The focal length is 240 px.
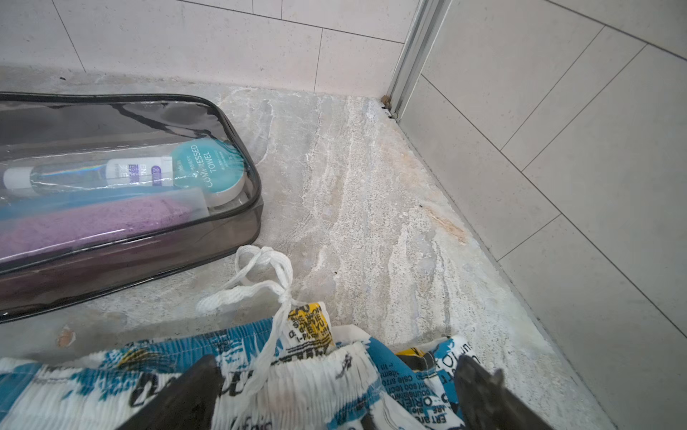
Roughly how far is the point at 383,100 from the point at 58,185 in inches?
18.12

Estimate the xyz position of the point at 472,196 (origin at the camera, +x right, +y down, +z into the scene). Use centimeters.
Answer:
(20.1, -4.6, 34.1)

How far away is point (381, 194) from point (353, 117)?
15.5 cm

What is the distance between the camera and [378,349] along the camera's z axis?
16.0 cm

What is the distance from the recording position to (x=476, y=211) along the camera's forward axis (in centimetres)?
33.7

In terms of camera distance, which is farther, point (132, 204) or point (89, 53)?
point (89, 53)

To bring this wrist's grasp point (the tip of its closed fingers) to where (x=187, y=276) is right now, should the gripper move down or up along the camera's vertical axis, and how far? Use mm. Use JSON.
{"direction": "up", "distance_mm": 20}

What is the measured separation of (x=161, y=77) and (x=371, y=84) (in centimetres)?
33.1

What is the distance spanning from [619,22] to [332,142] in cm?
27.1

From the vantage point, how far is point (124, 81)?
0.965 feet

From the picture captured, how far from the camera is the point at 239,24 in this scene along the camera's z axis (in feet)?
1.067

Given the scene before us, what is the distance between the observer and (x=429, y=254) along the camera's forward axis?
239 mm

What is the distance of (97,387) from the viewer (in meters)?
0.104

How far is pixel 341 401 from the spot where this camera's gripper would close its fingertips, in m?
0.036

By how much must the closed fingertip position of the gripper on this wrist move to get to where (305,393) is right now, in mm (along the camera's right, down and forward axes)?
(-11, 24, 24)

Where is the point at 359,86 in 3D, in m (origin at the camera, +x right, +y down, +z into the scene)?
(0.051, -0.243, 0.433)

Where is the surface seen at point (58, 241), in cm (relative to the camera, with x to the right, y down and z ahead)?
(-14.9, 0.5, 13.2)

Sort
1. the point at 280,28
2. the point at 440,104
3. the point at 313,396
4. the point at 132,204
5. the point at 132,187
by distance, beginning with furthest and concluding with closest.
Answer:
the point at 440,104 > the point at 280,28 > the point at 132,187 > the point at 132,204 > the point at 313,396

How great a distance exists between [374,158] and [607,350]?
0.955ft

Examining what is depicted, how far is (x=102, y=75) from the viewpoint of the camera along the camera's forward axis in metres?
0.293

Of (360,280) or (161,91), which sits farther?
(161,91)

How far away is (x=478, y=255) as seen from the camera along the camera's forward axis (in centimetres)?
25.4

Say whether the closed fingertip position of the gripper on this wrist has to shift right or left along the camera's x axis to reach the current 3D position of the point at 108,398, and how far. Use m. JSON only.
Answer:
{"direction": "left", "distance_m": 0.094}

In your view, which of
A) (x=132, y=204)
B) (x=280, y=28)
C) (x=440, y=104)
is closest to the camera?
(x=132, y=204)

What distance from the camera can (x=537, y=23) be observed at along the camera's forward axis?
0.837ft

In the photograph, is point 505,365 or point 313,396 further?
point 505,365

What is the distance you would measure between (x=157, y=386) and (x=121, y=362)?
1.00 inches
